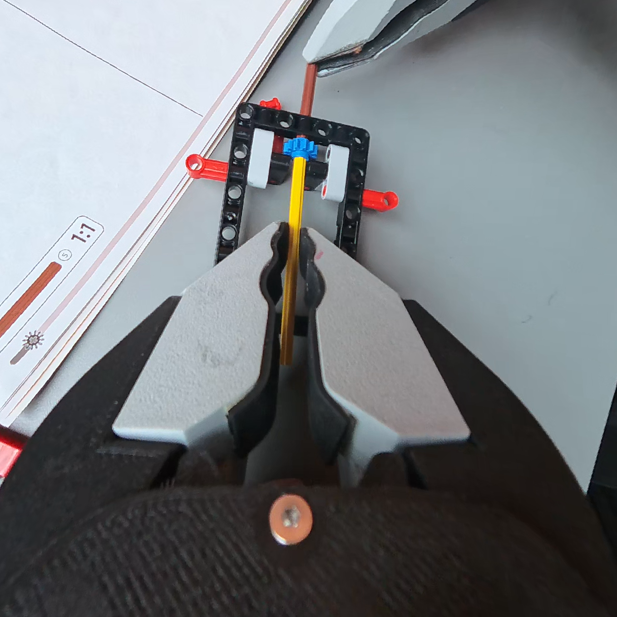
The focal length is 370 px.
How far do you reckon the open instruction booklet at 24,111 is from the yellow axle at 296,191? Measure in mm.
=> roughly 116 mm
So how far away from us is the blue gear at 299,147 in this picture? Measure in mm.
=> roughly 138 mm
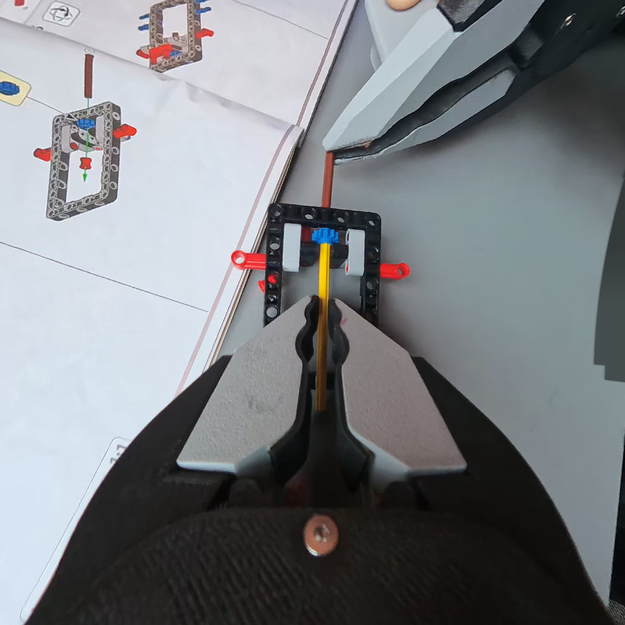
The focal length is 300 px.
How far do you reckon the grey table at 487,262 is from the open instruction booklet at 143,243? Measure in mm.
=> roughly 196 mm
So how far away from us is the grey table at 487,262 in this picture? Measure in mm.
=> roughly 182 mm
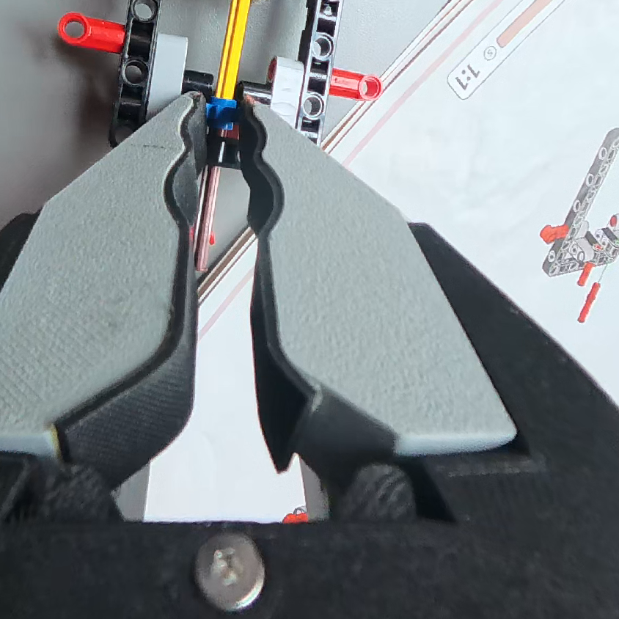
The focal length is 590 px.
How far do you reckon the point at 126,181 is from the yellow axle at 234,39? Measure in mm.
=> roughly 62 mm
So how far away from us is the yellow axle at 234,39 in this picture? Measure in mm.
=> roughly 137 mm
